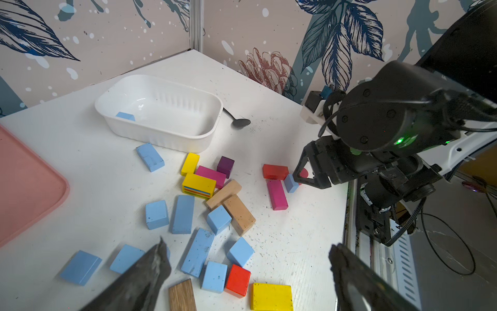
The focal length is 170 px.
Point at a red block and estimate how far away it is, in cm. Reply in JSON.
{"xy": [237, 284], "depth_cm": 24.3}
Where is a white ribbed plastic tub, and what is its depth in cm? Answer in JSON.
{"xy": [176, 112], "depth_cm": 47.2}
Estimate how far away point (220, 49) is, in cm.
74.0
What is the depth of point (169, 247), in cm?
27.7
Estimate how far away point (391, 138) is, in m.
0.137
